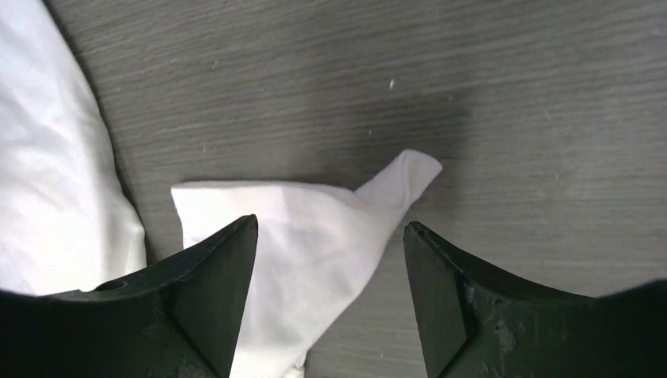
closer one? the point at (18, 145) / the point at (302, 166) the point at (302, 166)
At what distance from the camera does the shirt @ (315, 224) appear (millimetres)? 178 mm
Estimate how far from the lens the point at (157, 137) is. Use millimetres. 206 mm
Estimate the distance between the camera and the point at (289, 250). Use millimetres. 187 mm
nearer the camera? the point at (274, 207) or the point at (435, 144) the point at (435, 144)
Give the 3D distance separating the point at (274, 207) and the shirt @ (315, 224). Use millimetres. 26 mm
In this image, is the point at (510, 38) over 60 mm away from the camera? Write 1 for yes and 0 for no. 1
